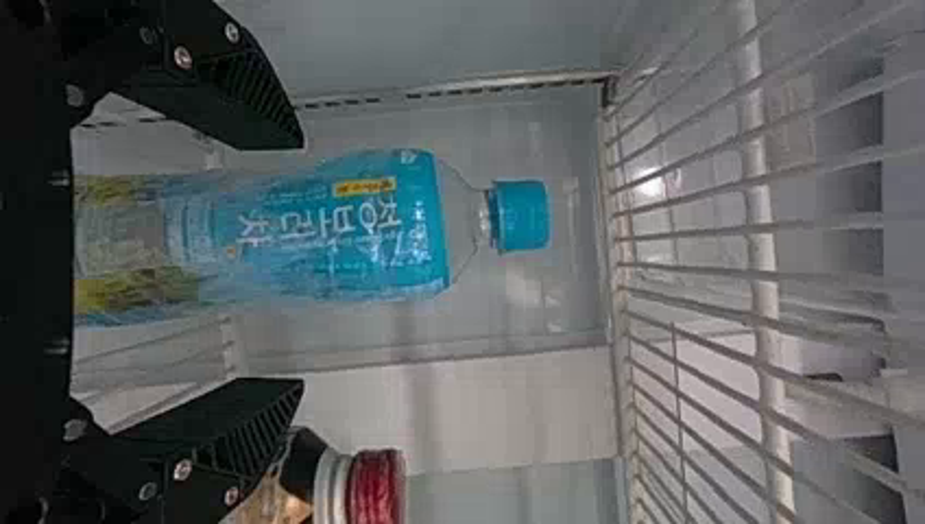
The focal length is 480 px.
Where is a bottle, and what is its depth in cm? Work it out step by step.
Position in the image: (365, 228)
Edges: (304, 171), (316, 298)
Size in the image = √((316 − 304)² + (298 − 171)²) = 128 px
True size ≈ 5.0 cm
Distance = focal length × true size / size in the image = 480 × 5.0 / 128 = 18.8 cm
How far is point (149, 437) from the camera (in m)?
0.115
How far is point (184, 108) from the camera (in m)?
0.136
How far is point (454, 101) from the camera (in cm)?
33.8
